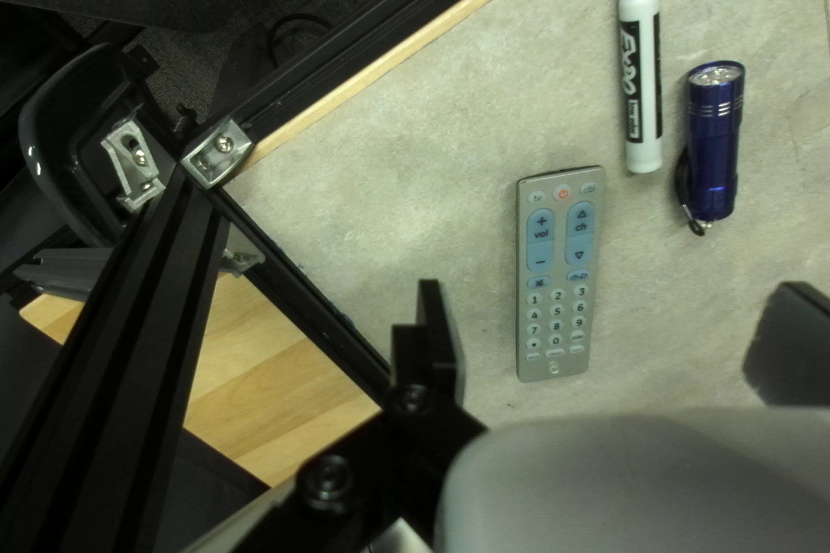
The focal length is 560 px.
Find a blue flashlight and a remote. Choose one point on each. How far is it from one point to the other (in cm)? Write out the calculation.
Blue flashlight: at (706, 169), depth: about 30.6 cm
Remote: at (559, 197), depth: about 30.8 cm
Gap across the image: about 8.1 cm
Depth gap = 30.8 - 30.6 = 0.2 cm
Distance = sqrt(gap across the image^2 + depth gap^2) = sqrt(8.1^2 + 0.2^2) = 8.1 cm
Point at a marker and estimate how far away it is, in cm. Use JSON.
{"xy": [632, 26], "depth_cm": 26.4}
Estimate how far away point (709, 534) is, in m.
0.064
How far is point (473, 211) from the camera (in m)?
0.331
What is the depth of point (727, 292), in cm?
39.0
